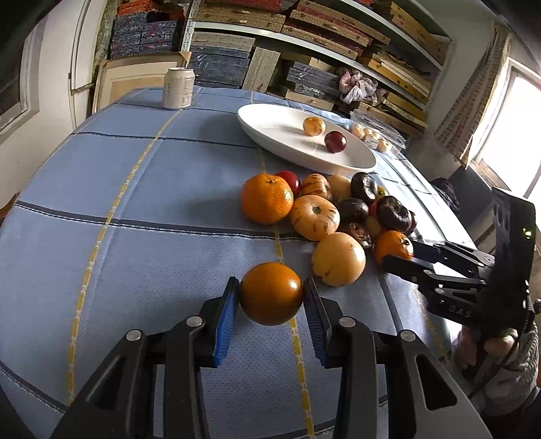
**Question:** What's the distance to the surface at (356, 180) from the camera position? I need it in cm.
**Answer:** 21.6 cm

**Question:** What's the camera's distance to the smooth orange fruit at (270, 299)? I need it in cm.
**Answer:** 10.5 cm

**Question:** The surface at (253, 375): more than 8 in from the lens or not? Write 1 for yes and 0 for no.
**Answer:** 0

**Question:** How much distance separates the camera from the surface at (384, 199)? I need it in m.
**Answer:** 0.208 m

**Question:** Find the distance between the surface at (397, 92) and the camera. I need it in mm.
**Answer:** 1131 mm

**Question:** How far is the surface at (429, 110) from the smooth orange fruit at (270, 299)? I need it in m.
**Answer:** 2.037 m

